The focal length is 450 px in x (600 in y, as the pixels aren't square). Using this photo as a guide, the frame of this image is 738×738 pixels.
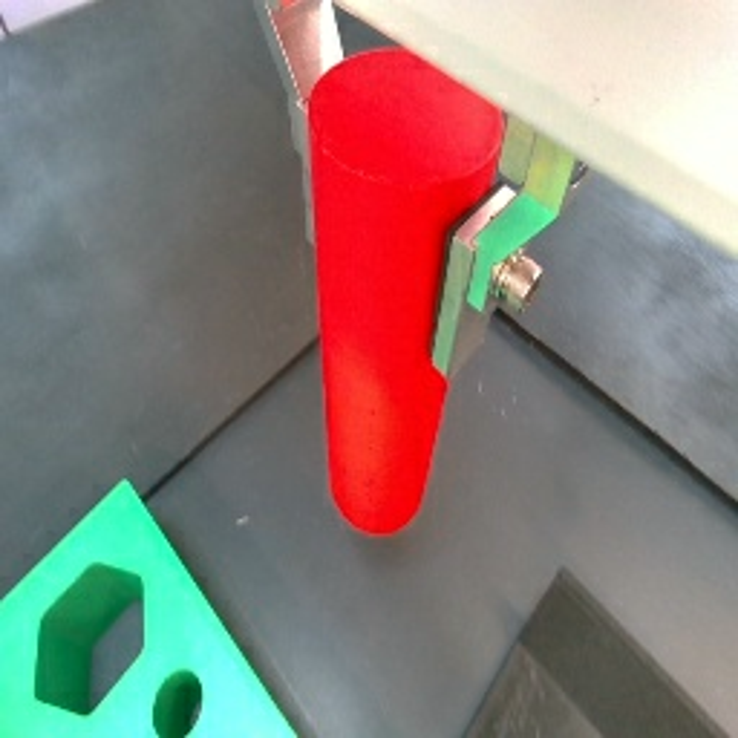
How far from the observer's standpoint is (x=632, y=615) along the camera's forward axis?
0.259 m

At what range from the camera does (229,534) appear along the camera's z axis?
28.5 cm

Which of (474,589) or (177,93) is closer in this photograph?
(474,589)

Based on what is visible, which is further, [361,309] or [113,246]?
[113,246]

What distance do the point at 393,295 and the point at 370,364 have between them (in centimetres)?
2.4

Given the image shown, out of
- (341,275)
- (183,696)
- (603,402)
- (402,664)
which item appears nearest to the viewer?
(341,275)

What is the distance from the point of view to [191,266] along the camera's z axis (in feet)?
0.983

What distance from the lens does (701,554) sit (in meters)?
0.274

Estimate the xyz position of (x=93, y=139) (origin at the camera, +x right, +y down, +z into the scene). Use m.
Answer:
(-0.160, -0.105, 0.269)

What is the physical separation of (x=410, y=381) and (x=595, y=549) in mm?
191

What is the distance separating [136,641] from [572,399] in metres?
0.308

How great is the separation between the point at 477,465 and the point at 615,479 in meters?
0.091

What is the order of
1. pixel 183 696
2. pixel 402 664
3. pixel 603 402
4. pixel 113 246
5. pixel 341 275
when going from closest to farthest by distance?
pixel 341 275
pixel 183 696
pixel 402 664
pixel 113 246
pixel 603 402

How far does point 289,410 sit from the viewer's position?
1.074ft

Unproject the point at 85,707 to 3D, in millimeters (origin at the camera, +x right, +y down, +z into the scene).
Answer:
(-144, 132, 234)

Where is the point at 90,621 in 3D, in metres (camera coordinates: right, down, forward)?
(-0.148, 0.102, 0.245)

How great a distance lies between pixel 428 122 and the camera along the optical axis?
122mm

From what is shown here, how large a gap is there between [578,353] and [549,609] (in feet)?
0.492

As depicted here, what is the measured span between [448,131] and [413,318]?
43mm

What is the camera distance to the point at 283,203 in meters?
0.330

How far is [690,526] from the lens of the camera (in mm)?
283

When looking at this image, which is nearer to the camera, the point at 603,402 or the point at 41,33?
the point at 41,33

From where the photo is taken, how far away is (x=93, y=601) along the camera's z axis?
24.0 centimetres
